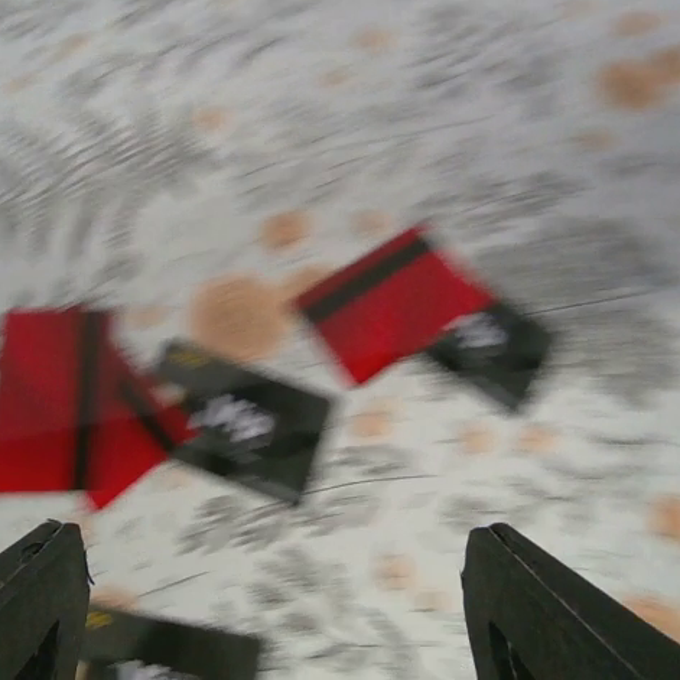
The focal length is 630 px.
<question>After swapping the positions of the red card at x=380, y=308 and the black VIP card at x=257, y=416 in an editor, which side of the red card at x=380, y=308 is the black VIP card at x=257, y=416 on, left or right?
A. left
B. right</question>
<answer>B</answer>
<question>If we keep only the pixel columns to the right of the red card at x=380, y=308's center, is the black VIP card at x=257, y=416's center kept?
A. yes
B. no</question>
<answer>B</answer>
